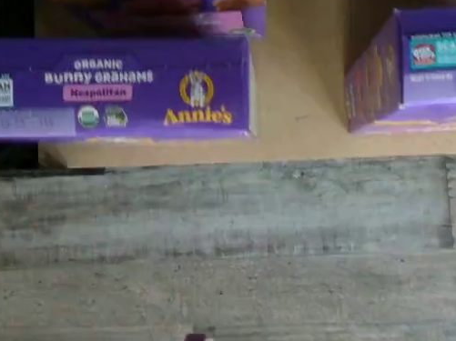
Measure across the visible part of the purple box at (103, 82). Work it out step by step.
Real size ~ 4.6 cm
Edges: (103, 39), (103, 139)
Size in pixels = 139 - 39 = 100 px
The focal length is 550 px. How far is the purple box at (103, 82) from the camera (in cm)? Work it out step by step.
Distance = focal length * real size / size in pixels = 550 * 4.6 / 100 = 25.3 cm
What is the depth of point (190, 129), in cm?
25.0
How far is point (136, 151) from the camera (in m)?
0.45
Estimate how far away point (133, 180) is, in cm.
52.5
